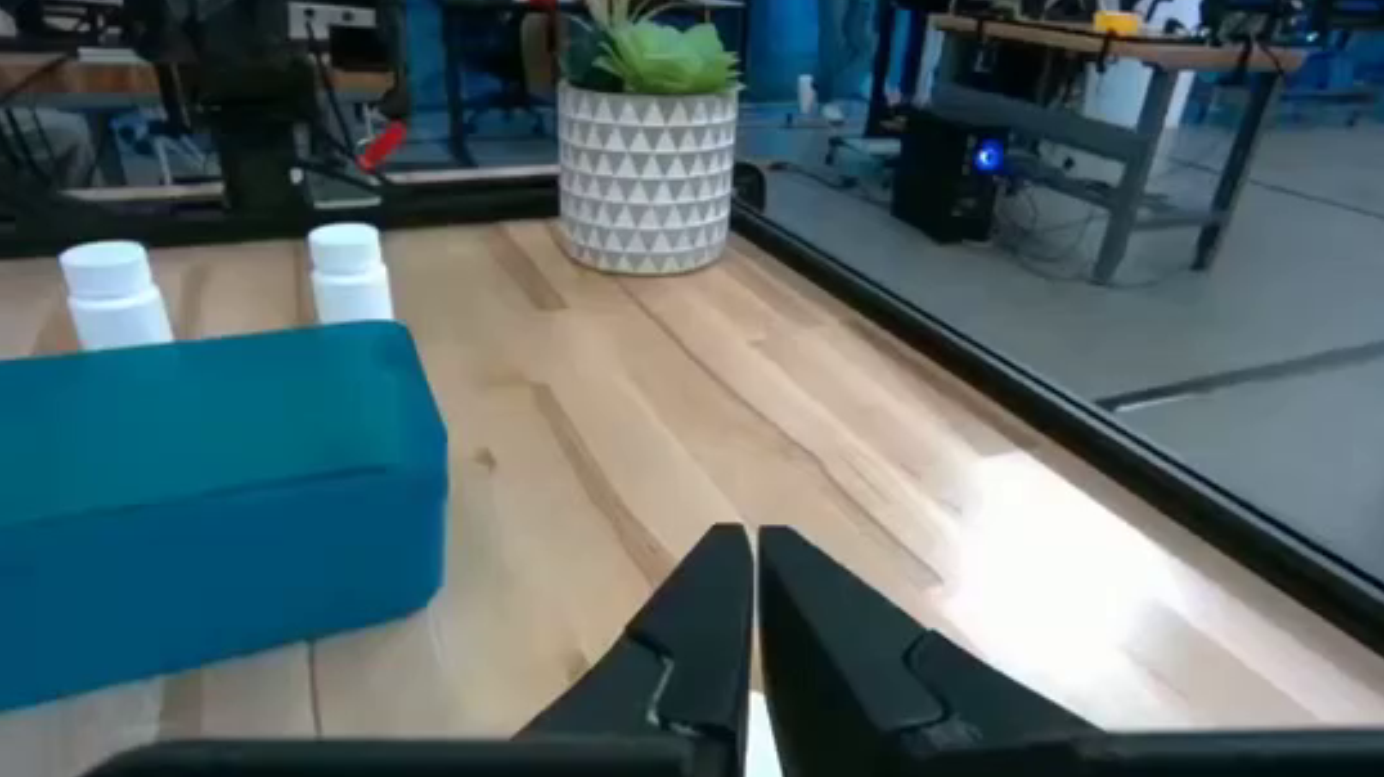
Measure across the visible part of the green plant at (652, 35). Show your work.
Actual size ≈ 10.1 cm
Edge pixels: (576, 30), (720, 41)
Size in the image = √((720 - 576)² + (41 - 30)²) = 144 px
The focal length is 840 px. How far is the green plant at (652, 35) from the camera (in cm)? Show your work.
Depth = focal length × actual size / size in the image = 840 × 10.1 / 144 = 58.9 cm
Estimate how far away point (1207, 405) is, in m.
2.433
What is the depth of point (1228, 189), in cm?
340.5
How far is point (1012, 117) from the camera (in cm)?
346.9
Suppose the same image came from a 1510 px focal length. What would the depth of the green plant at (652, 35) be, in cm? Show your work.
Depth = focal length × actual size / size in the image = 1510 × 10.1 / 144 = 105.9 cm
